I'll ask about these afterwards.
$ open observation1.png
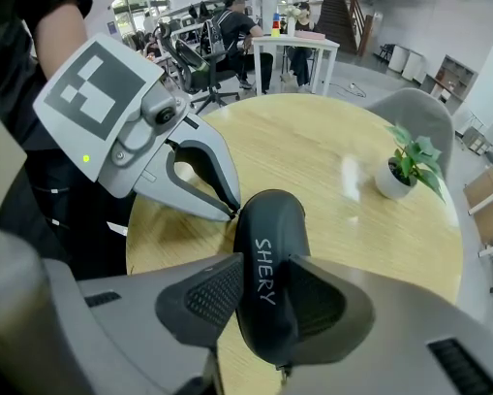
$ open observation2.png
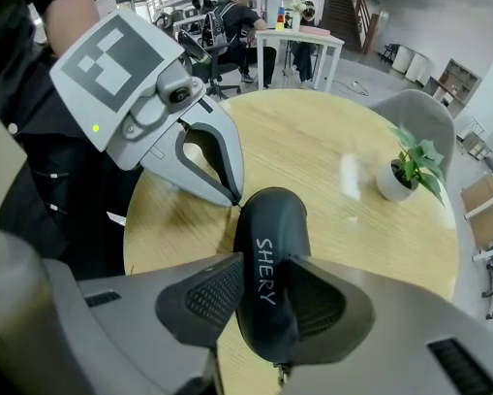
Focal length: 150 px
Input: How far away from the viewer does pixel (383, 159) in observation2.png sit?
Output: 0.193 m
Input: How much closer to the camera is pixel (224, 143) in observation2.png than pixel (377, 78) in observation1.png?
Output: 1.493 m
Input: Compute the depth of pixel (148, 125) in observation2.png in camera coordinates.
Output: 0.097 m
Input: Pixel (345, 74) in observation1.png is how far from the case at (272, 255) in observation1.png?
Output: 3.523 m
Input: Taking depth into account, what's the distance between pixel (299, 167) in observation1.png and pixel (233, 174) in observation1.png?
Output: 0.114 m
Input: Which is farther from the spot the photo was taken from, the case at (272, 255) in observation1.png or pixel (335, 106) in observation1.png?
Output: pixel (335, 106) in observation1.png
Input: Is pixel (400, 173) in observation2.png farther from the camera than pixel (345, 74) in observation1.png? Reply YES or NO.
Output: NO
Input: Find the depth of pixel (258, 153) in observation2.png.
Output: 0.226 m
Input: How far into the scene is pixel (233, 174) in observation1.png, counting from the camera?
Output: 0.155 m
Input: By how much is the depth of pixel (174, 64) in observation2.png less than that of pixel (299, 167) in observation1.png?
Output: 0.131 m
